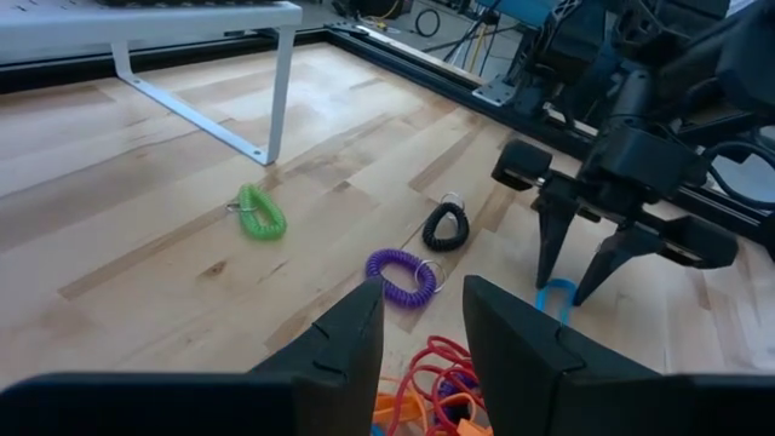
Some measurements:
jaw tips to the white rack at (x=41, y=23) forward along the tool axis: 9 cm
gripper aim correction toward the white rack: Left: 16 cm / up: 8 cm
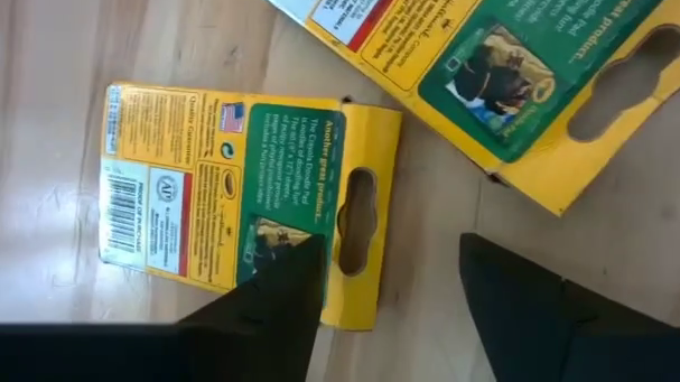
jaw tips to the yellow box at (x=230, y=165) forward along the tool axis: 2 cm
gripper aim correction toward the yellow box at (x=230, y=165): Left: 5 cm / up: 2 cm
